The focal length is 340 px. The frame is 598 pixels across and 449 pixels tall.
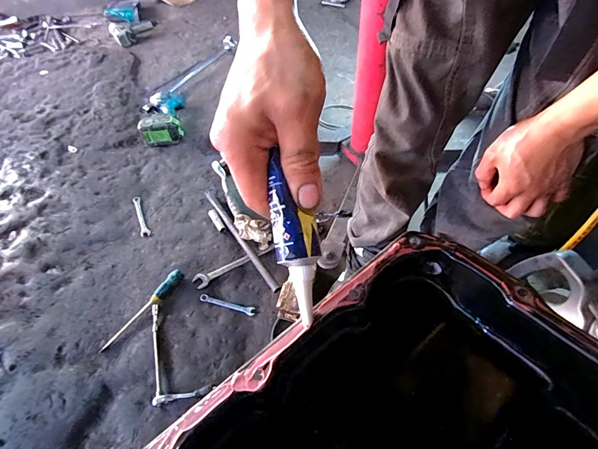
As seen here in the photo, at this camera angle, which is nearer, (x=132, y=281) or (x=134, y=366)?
(x=134, y=366)

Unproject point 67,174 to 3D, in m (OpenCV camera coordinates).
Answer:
(-0.764, -0.166, 1.128)

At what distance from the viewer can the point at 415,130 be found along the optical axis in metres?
0.457

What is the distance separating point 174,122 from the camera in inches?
47.02

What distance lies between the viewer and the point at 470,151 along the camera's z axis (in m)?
0.546

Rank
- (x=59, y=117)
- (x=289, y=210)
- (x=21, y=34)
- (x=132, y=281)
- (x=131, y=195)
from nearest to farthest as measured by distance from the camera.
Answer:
(x=289, y=210), (x=132, y=281), (x=131, y=195), (x=59, y=117), (x=21, y=34)

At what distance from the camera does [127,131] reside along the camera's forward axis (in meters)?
1.296

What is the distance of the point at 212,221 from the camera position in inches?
39.28

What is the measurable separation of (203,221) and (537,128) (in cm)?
83.7

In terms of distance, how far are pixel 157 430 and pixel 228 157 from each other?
0.672 m

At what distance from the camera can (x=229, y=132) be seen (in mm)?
198

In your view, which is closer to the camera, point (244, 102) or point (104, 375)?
point (244, 102)

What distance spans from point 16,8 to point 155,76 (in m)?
1.237

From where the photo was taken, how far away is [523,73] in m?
0.415

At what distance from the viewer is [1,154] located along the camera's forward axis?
1.196 meters

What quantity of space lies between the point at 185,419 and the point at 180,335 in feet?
2.169

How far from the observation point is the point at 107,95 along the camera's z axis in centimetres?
142.6

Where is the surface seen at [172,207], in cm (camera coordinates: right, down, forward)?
(-38.6, -5.1, 104.9)

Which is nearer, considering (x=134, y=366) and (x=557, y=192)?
(x=557, y=192)

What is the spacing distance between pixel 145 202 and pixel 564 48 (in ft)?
3.423

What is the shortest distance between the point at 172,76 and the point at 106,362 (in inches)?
50.55

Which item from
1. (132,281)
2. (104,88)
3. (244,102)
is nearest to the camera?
(244,102)

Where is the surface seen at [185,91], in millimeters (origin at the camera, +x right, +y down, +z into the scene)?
(-480, -564, 1449)
